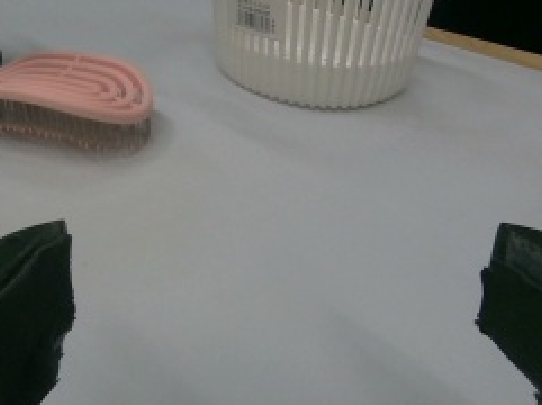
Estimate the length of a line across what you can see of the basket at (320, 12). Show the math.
Real span ≈ 13.6 cm
Edges: (217, 29), (423, 29)
Span in the image = 423 - 217 = 206 px
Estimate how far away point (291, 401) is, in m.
0.166
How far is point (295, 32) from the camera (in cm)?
29.4
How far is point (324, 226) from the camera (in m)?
0.237
